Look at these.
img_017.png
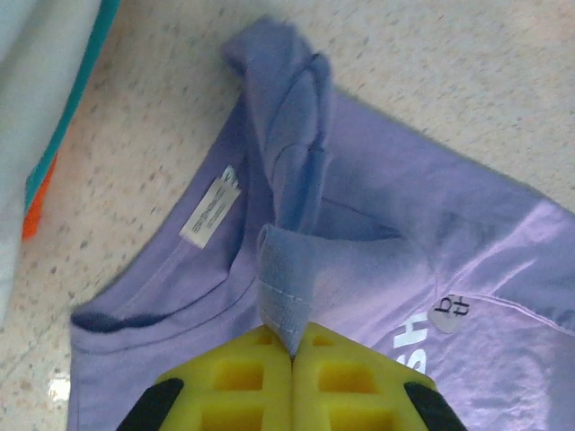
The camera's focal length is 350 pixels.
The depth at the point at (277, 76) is 0.19 m.
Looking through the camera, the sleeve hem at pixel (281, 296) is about 0.08 m away.
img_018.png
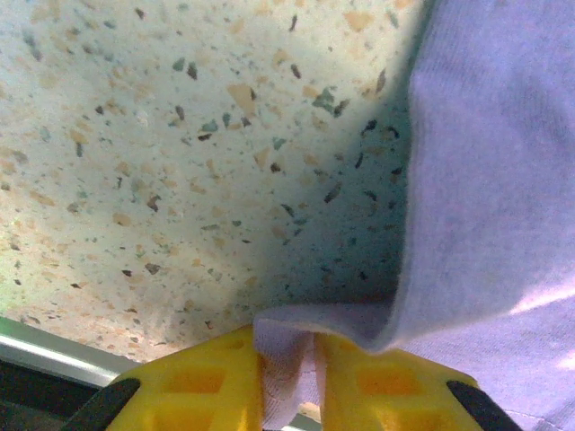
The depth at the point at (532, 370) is 0.10 m.
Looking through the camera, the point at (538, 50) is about 0.05 m away.
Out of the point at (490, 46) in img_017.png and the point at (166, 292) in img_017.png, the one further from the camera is the point at (490, 46) in img_017.png.
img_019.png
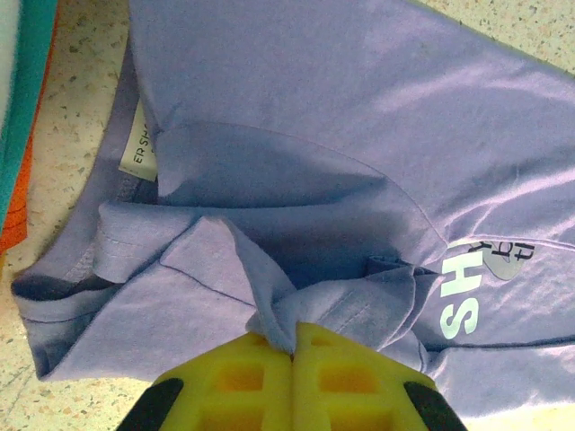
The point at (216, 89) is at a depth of 0.16 m.
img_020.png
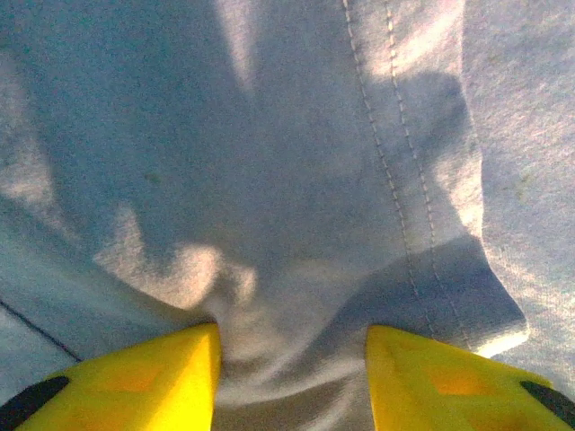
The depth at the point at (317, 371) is 0.10 m.
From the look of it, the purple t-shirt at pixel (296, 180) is 0.08 m from the camera.
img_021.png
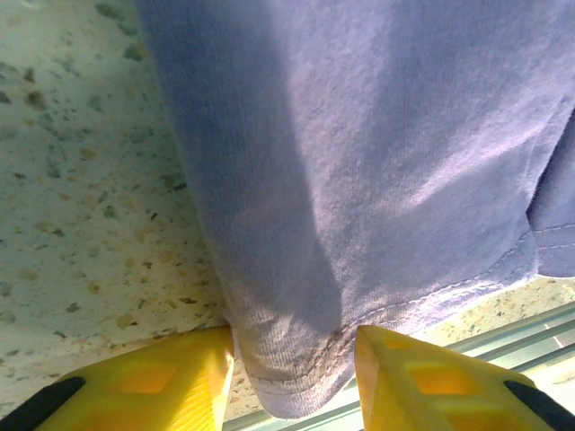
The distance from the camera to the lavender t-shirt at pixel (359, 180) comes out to 0.07 m.
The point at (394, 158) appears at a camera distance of 0.07 m.
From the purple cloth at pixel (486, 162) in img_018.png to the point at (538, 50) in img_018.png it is 0.02 m.
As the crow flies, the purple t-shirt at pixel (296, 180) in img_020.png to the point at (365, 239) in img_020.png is 0.02 m.
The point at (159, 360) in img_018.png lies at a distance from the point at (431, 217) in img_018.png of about 0.06 m.
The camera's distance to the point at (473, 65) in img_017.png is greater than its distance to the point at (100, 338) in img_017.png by 0.09 m.
